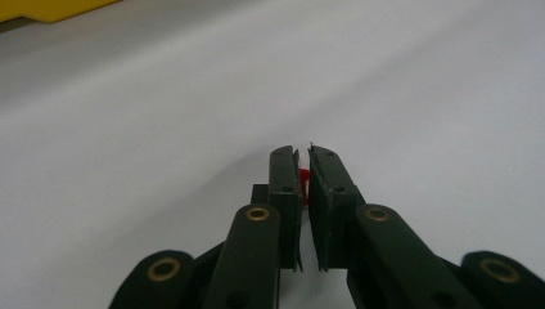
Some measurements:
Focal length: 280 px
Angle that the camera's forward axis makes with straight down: 28 degrees
